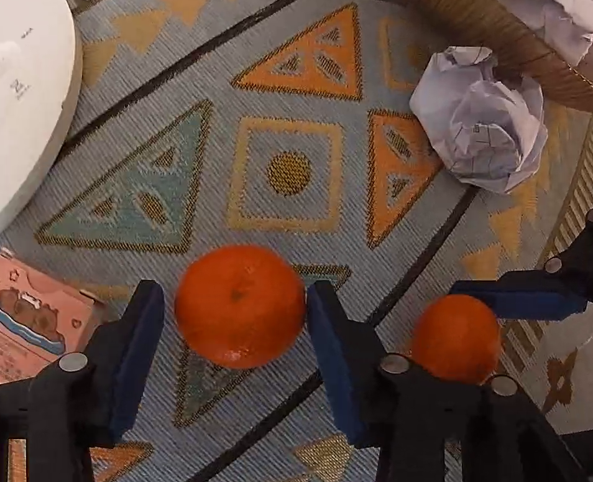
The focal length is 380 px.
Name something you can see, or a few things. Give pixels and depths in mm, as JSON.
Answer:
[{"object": "pink box", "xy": [29, 330], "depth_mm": 95}]

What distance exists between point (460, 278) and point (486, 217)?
34mm

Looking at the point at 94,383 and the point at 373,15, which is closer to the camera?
the point at 94,383

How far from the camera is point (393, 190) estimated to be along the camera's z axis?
15.7cm

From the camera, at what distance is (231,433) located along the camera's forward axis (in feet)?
0.414

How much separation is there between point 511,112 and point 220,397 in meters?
0.147

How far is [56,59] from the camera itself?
0.363 ft

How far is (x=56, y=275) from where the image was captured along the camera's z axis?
11.7 centimetres

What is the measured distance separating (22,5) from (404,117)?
0.589ft

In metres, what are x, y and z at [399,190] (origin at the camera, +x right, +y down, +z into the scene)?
(0.044, -0.021, 0.158)

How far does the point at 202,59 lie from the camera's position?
143 millimetres

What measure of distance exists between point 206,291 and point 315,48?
0.390 ft

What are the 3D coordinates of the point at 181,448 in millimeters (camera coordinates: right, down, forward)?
(-38, 77, 120)

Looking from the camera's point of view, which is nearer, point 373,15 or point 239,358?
point 239,358

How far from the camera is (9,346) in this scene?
0.092 m

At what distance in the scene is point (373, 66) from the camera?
0.165 metres

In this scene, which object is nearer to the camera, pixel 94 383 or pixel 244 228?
pixel 94 383

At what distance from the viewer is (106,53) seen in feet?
0.434
